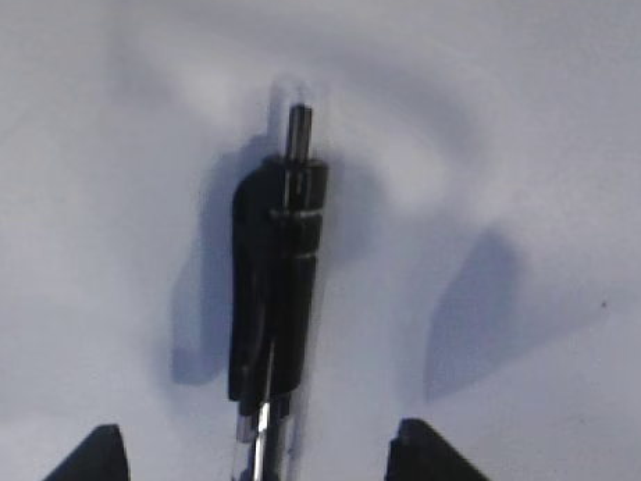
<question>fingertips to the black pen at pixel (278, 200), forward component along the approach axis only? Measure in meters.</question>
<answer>The forward distance from the fingertips along the gripper's axis to the black pen at pixel (278, 200) is 0.010 m.</answer>
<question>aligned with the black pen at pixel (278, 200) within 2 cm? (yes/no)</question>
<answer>No</answer>
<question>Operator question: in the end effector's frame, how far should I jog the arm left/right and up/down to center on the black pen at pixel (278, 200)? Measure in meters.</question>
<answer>To center the black pen at pixel (278, 200) on the tool axis, the gripper moves 0.005 m right and 0.041 m up.</answer>
